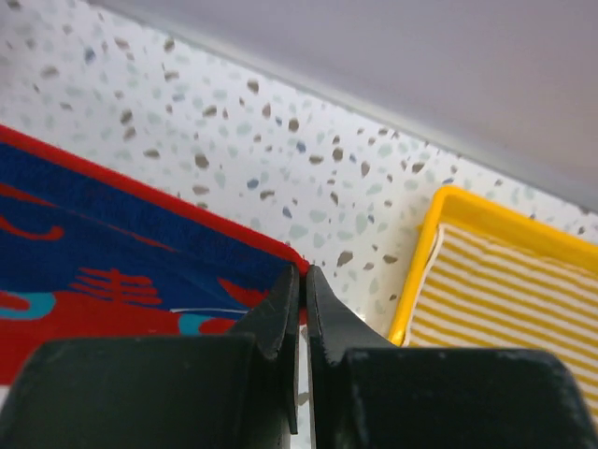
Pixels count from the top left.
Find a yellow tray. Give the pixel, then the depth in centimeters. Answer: (425, 253), 41.3 cm
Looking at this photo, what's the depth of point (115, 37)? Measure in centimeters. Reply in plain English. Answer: I'd say 49.0 cm.
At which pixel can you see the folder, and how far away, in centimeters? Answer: I can't tell, because I don't see any folder.
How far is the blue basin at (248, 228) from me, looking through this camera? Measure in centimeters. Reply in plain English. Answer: I don't see the blue basin anywhere in the frame.
